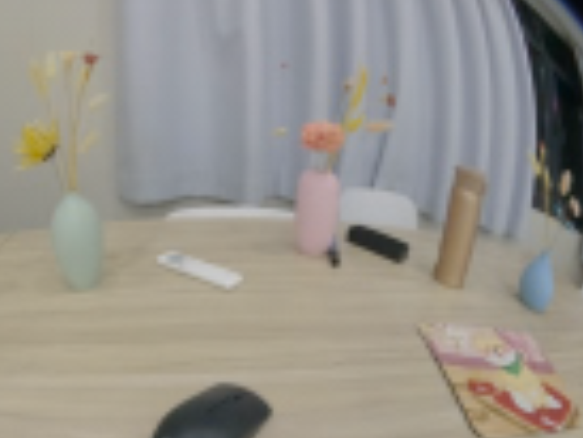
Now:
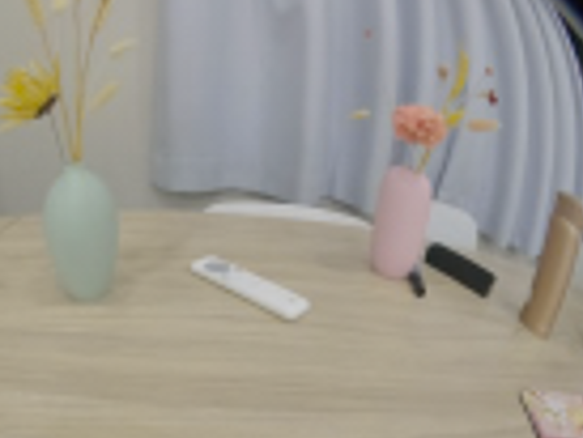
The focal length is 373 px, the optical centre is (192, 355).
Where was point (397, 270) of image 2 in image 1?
[316, 248]
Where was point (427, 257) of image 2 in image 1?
[349, 236]
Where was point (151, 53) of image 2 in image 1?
[111, 82]
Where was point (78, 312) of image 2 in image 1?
[79, 297]
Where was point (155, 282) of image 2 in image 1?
[132, 273]
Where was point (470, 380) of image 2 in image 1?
[369, 318]
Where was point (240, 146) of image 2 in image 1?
[193, 159]
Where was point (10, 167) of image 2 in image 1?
out of view
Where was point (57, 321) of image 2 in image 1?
[65, 303]
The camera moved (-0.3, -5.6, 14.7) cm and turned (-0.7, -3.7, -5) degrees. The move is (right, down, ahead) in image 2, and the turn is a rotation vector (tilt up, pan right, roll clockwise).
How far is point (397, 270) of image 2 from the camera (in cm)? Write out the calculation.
Same point in image 1: (316, 248)
Lens distortion: too large to triangulate
Depth by eye ≈ 41.9 cm
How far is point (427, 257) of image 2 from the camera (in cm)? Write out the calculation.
Same point in image 1: (349, 236)
Lens distortion: too large to triangulate
Depth by eye ≈ 48.1 cm
